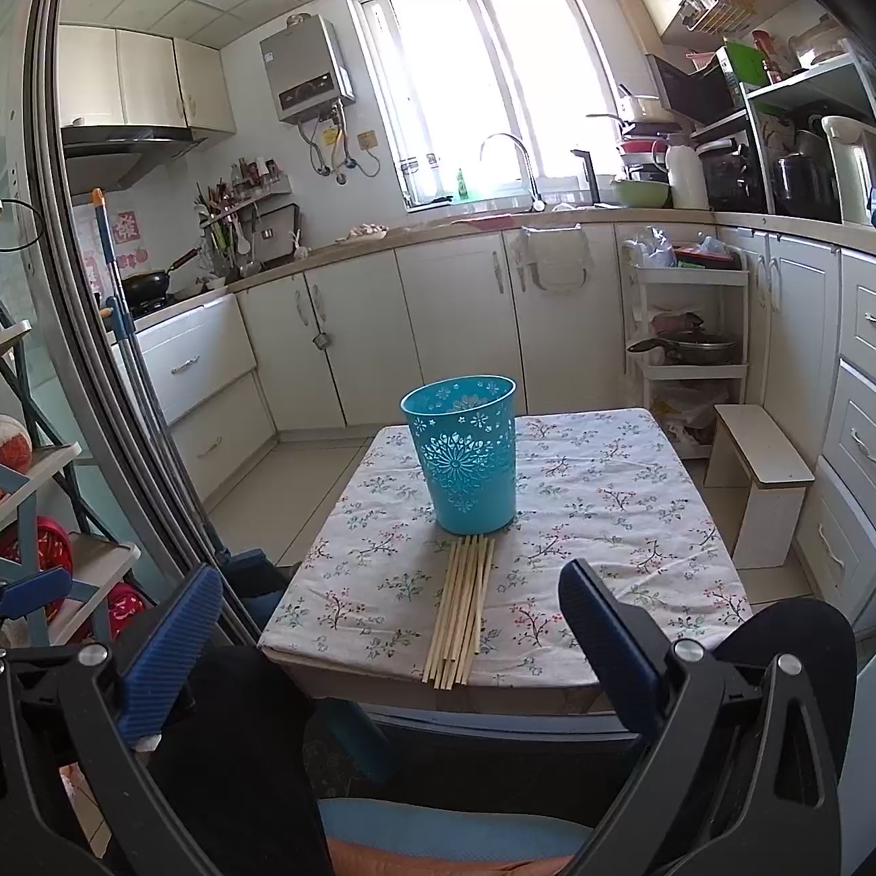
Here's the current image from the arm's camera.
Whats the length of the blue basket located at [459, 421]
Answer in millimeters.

About 194 mm, I think.

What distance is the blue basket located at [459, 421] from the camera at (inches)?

Approximately 16.0 in.

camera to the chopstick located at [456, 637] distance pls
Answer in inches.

Maybe 13.9 in.

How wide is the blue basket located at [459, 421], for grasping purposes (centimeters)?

Maybe 10.6 cm.

